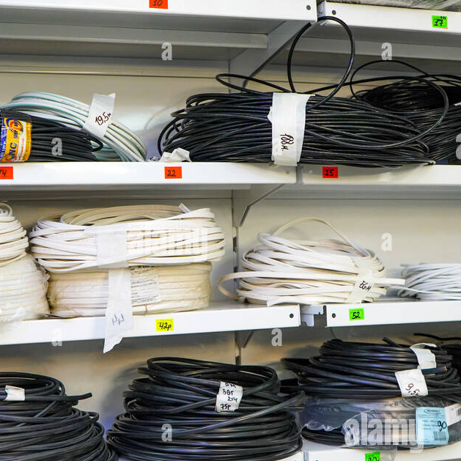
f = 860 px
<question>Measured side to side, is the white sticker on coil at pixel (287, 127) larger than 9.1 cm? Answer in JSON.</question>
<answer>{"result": false}</answer>
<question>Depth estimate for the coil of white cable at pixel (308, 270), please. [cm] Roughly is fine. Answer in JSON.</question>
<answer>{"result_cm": 139}</answer>
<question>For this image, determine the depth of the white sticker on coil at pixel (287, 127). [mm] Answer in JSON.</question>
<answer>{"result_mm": 1295}</answer>
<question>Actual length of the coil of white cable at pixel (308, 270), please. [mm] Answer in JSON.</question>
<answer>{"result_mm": 291}</answer>
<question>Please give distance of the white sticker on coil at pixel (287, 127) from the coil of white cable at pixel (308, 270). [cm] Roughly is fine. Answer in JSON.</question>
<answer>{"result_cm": 24}</answer>
